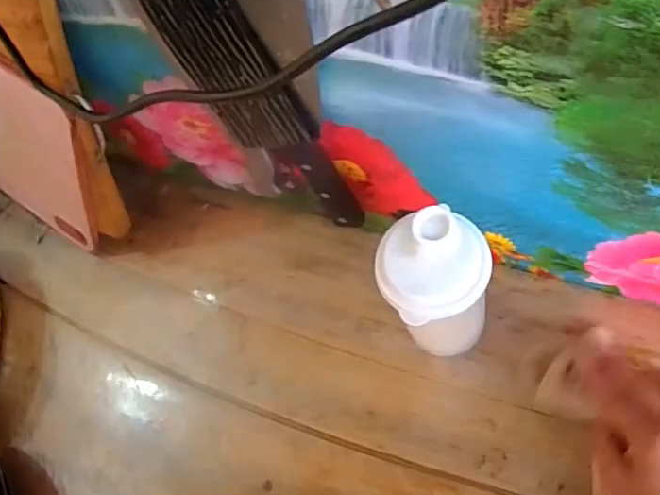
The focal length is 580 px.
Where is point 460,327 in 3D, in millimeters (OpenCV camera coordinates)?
(112, 69, 486)

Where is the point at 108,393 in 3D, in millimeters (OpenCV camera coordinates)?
(-260, 153, 607)

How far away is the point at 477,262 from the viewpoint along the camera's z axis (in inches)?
15.56

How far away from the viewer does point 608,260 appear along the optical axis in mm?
444

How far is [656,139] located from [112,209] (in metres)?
0.51

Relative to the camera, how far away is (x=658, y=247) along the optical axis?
0.40m

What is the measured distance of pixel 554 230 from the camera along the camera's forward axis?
44.6 cm

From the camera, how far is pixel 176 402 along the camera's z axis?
1.895ft

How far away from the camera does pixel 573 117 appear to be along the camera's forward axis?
12.42 inches

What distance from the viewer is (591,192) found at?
1.238 ft

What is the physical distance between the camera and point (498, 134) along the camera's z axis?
36.6 cm

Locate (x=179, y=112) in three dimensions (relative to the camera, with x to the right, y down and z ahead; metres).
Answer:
(-0.155, -0.128, 0.550)

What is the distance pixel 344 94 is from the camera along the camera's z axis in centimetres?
40.2
